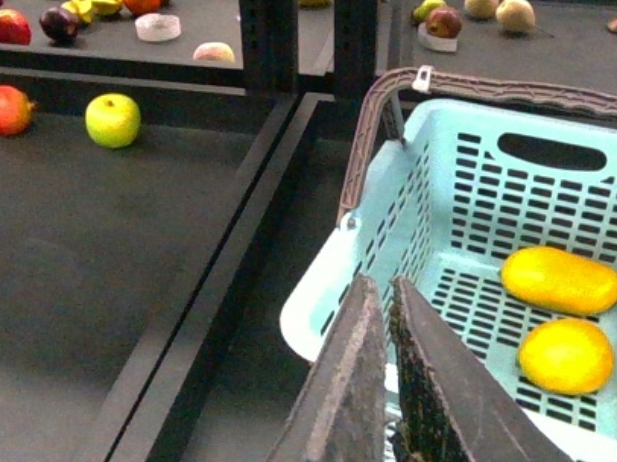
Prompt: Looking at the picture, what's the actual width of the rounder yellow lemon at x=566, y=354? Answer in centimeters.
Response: 8.6 cm wide.

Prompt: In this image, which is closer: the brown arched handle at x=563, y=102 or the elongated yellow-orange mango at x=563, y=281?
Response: Should be the brown arched handle.

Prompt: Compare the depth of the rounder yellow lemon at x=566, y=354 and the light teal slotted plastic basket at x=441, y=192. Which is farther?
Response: The light teal slotted plastic basket sits farther back.

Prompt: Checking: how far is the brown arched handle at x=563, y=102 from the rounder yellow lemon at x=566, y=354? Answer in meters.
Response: About 0.259 m apart.

